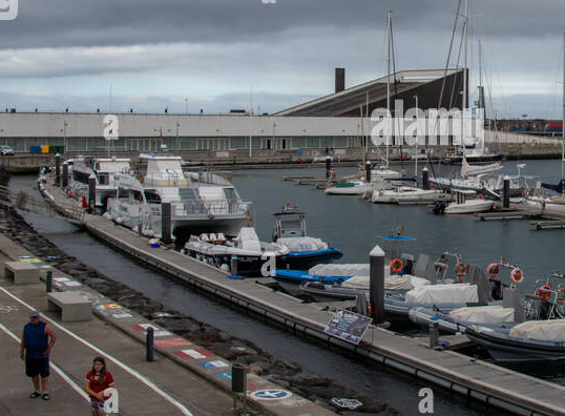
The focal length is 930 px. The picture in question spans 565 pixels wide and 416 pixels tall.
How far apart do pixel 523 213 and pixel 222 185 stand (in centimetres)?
2643

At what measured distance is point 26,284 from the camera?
34.3 m

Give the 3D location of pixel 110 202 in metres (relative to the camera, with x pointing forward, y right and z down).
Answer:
(75.48, -13.13, -0.48)

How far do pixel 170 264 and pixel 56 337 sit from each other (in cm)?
2375

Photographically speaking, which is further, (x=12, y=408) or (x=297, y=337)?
(x=297, y=337)

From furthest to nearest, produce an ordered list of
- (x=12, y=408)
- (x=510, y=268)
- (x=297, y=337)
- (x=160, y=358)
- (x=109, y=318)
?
1. (x=510, y=268)
2. (x=297, y=337)
3. (x=109, y=318)
4. (x=160, y=358)
5. (x=12, y=408)

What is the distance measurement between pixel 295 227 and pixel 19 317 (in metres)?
29.1

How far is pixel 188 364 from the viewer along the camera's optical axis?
75.9ft

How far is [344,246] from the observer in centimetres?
6331

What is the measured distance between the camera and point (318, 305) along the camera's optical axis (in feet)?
126

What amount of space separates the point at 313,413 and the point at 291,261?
30816 mm

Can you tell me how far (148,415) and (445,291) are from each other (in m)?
19.0

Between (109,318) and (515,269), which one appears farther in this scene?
(515,269)

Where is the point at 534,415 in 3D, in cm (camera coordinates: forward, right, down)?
(2304, 634, 527)

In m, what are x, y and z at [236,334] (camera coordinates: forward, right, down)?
(35.64, -1.63, 4.73)

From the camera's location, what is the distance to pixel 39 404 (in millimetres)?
19246

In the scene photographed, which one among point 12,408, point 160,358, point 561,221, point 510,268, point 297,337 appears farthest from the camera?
point 561,221

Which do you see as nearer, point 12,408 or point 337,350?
point 12,408

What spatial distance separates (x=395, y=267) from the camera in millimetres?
41420

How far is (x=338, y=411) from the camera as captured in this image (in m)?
22.7

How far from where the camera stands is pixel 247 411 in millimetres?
19021

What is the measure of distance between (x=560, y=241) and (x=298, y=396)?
156 feet

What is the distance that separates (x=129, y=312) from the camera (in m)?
31.0
